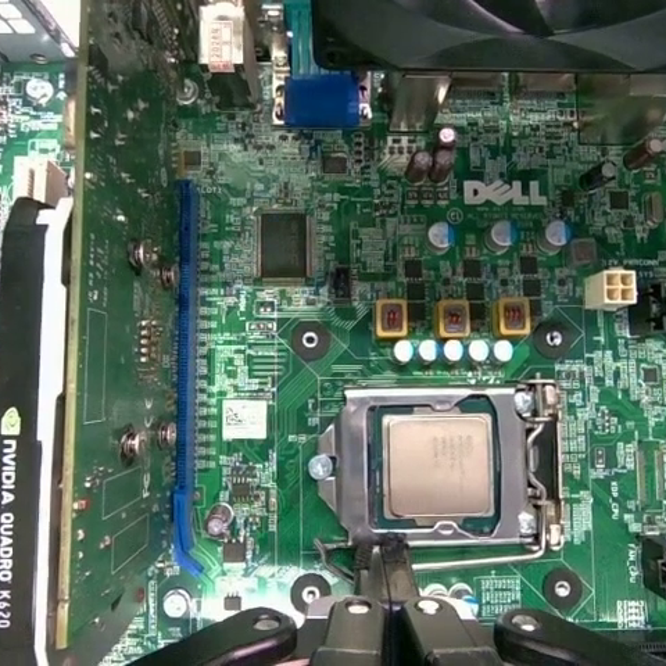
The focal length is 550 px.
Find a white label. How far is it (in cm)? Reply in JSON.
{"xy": [244, 416], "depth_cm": 16.4}
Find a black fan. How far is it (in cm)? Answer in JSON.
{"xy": [415, 35], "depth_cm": 11.6}
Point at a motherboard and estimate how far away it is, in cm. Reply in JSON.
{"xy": [350, 336], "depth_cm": 16.9}
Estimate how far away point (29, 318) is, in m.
0.095
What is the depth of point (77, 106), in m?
0.097
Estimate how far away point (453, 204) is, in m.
0.173
